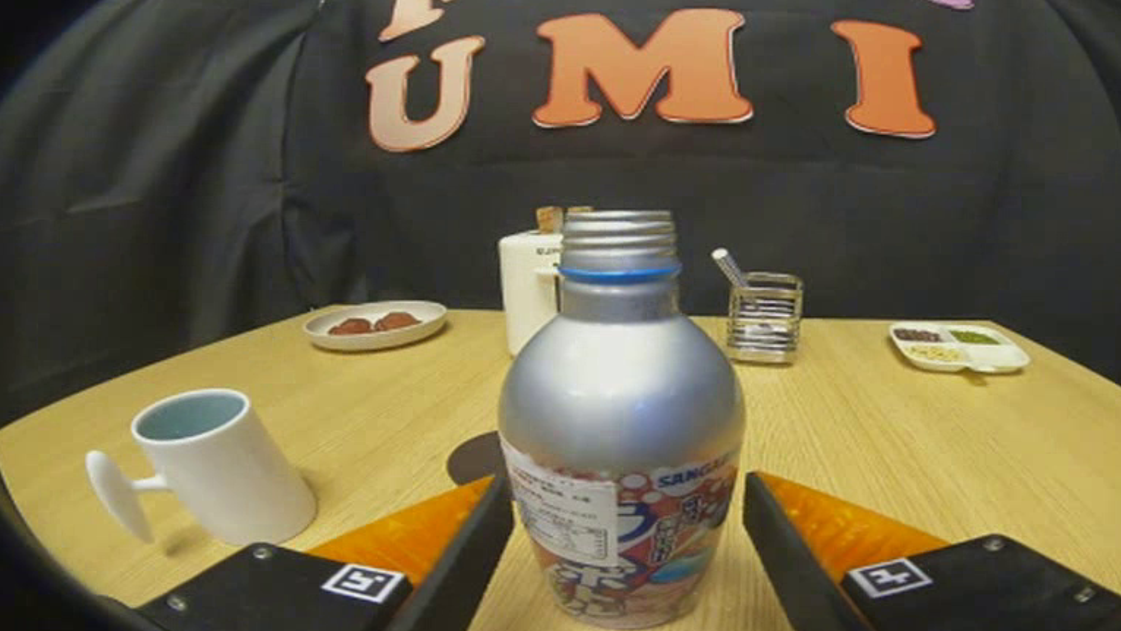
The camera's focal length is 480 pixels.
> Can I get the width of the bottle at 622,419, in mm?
68
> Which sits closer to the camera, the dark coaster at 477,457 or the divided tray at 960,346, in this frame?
dark coaster
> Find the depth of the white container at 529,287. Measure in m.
0.499
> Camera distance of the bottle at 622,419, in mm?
114
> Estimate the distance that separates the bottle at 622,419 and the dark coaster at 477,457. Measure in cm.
22.3
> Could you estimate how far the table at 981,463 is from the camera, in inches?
10.2
